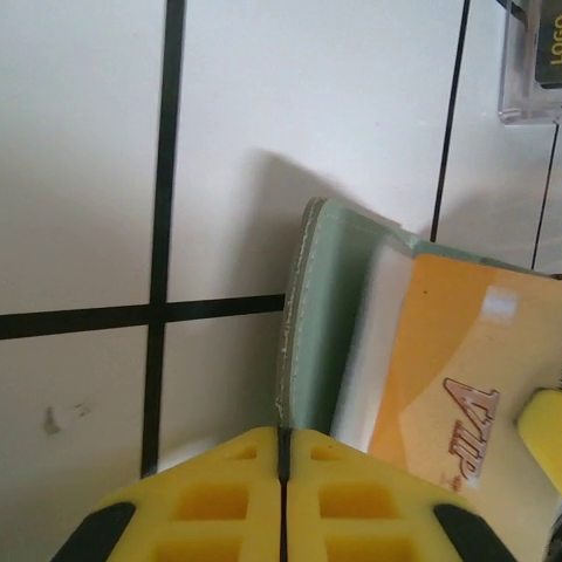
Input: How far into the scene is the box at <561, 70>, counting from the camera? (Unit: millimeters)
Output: 161 mm.
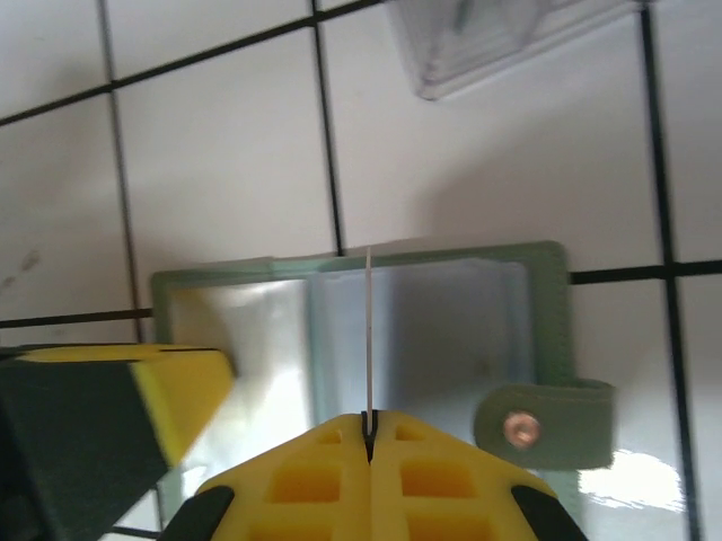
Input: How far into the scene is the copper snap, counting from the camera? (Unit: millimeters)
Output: 130 mm.
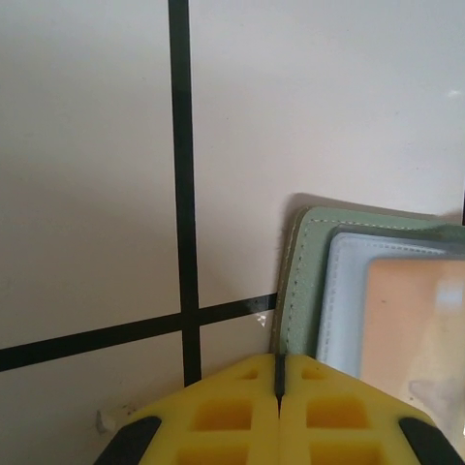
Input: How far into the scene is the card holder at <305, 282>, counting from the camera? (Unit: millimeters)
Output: 93 mm.
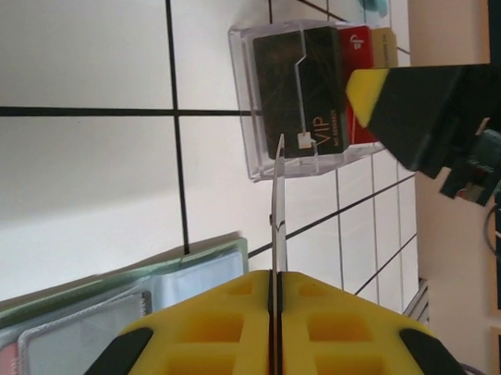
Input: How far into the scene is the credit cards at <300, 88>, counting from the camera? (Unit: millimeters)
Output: 250 mm.
